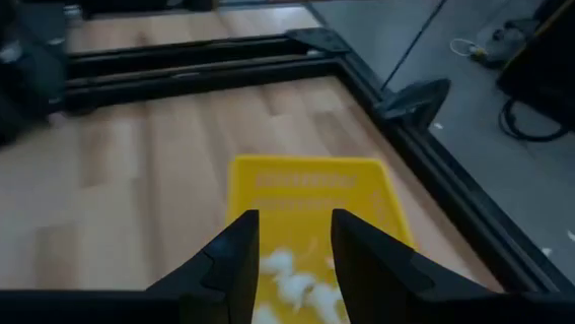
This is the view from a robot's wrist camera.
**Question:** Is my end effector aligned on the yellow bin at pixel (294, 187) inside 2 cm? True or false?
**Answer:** false

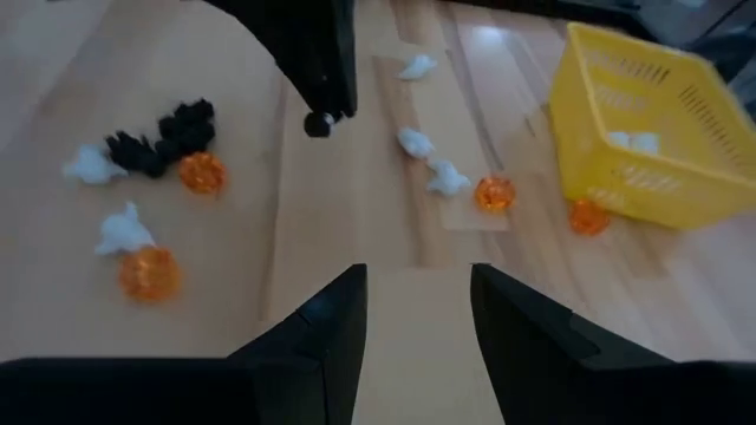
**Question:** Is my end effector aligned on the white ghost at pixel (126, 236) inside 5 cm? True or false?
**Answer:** false

